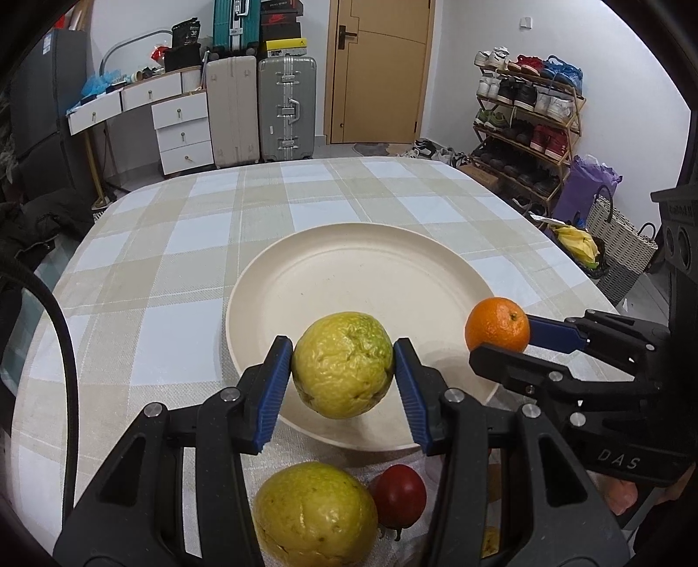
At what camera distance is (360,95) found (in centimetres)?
227.2

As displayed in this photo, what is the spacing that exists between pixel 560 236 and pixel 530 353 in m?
0.838

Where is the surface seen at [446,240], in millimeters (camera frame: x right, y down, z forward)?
(143, -46, 348)

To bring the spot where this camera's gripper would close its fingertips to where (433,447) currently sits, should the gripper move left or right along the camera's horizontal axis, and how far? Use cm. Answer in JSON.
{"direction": "right", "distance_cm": 2.5}

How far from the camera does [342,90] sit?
2194 mm

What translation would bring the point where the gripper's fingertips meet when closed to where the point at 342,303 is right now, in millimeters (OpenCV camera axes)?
(1, -8, 114)

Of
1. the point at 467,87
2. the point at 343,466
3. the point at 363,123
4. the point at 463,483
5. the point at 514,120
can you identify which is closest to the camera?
the point at 463,483

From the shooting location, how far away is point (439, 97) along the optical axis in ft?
7.606

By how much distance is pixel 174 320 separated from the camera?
0.216m

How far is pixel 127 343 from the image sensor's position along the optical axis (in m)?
0.187

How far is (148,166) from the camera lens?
6.077 feet

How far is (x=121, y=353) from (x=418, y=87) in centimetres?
320.5

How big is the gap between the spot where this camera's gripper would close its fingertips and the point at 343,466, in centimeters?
9.1

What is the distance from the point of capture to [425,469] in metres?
0.138

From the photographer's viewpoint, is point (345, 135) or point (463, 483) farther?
point (345, 135)

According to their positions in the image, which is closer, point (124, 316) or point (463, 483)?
point (463, 483)

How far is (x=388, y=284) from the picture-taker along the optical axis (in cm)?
26.6

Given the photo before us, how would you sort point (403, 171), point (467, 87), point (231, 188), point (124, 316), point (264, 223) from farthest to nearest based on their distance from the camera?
point (467, 87)
point (403, 171)
point (231, 188)
point (264, 223)
point (124, 316)

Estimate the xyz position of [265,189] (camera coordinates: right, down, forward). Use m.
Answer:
(-0.130, -0.142, 0.427)

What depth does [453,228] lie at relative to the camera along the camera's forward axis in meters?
0.373

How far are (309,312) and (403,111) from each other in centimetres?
300.1

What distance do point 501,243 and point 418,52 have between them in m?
2.902

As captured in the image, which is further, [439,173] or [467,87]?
[467,87]

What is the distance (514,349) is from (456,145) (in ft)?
9.133

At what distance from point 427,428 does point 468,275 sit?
0.219 meters

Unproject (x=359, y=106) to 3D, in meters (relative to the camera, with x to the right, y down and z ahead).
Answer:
(0.173, -1.707, 2.359)

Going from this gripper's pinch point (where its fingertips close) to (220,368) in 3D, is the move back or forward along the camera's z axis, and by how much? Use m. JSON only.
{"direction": "forward", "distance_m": 0.058}
